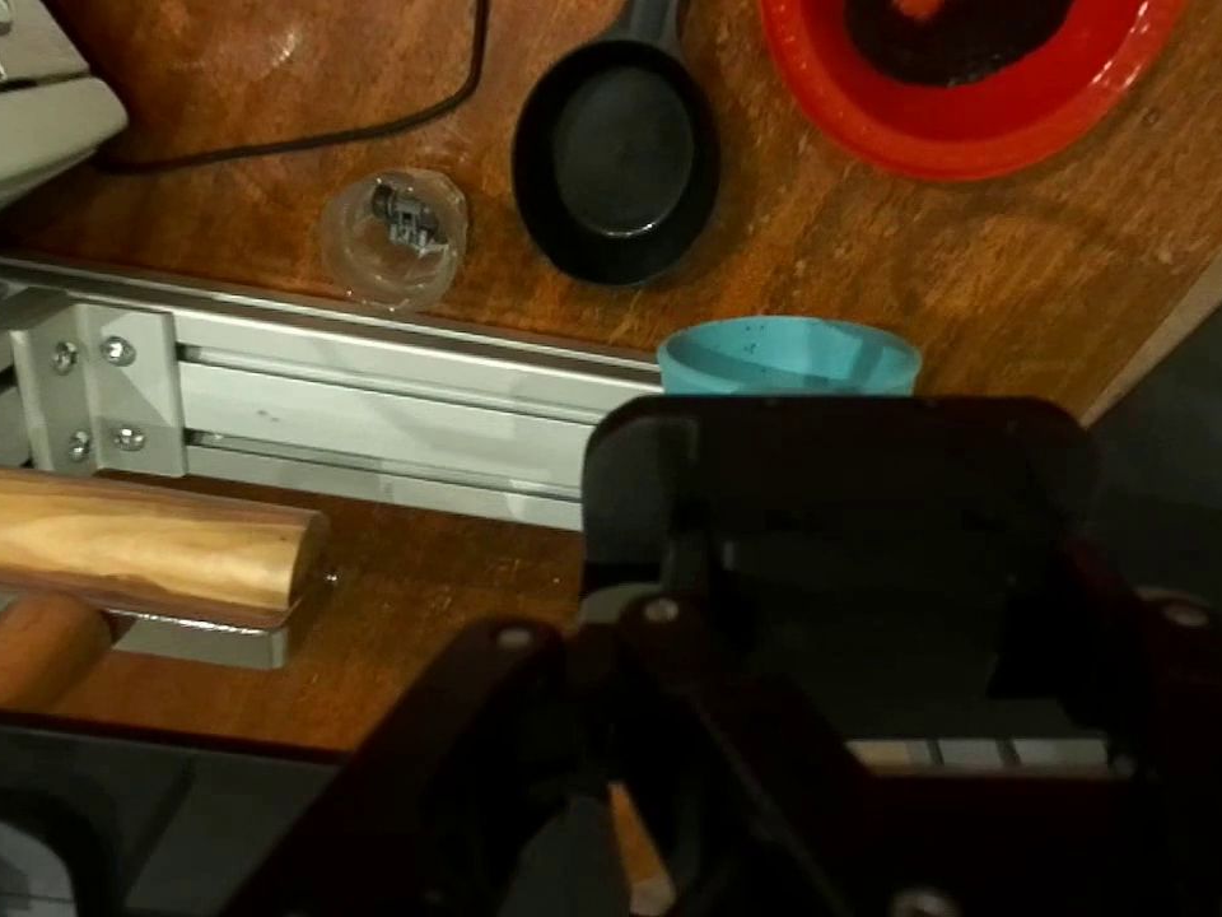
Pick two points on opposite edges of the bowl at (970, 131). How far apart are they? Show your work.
Actual span ≈ 12.5 cm
Edge pixels: (789, 90), (1128, 90)
Span in the image = 1128 − 789 = 339 px
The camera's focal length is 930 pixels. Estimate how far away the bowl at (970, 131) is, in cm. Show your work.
Depth = focal length × actual span / span in the image = 930 × 12.5 / 339 = 34.3 cm
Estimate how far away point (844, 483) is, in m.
0.152
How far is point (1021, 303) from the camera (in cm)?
42.5
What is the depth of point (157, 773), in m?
0.194
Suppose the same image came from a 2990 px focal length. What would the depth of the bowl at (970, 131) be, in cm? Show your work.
Depth = focal length × actual span / span in the image = 2990 × 12.5 / 339 = 110.3 cm
